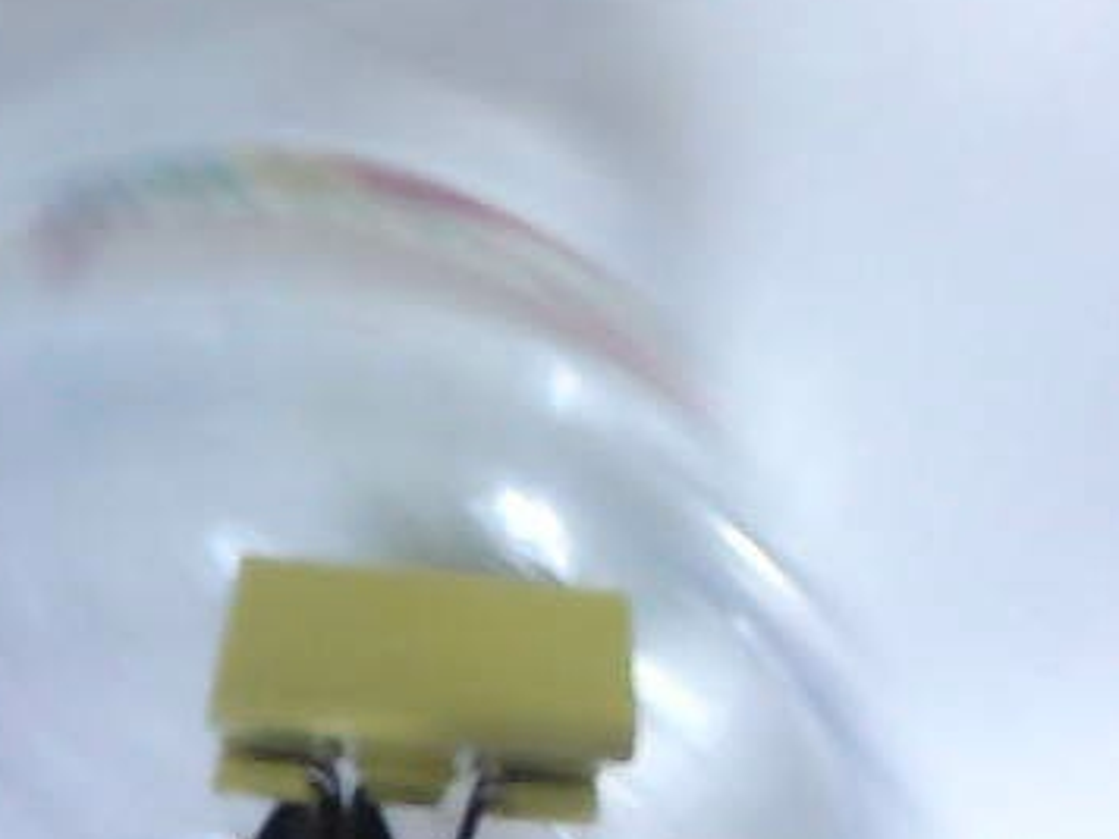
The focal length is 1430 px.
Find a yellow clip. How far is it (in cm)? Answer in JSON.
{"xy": [397, 670], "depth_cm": 9.6}
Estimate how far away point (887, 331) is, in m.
0.15
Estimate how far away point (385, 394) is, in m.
0.15
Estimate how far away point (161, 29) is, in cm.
13.2
